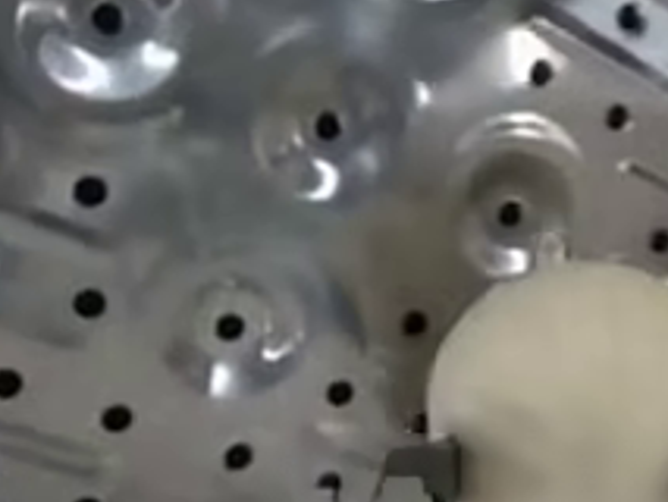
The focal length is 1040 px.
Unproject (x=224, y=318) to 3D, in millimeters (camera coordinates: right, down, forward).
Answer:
(-24, 15, 250)

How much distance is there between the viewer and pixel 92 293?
246 mm

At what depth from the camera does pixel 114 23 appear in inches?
9.05

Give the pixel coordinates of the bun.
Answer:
(575, 415)

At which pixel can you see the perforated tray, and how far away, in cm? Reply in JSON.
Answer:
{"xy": [101, 105], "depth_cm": 23.1}

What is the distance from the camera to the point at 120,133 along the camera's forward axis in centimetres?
23.3

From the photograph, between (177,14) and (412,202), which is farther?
(412,202)

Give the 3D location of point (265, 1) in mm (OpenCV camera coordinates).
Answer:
(-14, -54, 231)

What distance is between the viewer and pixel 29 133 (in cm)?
23.0

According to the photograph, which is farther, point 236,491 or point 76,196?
point 236,491

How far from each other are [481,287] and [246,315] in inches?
2.25

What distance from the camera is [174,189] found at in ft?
0.783

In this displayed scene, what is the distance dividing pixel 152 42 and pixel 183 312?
6.1 cm

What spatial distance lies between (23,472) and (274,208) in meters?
0.080

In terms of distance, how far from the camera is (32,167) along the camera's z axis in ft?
0.760

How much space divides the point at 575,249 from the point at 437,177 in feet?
0.135

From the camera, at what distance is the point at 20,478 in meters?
0.249

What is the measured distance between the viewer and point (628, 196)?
0.844 ft
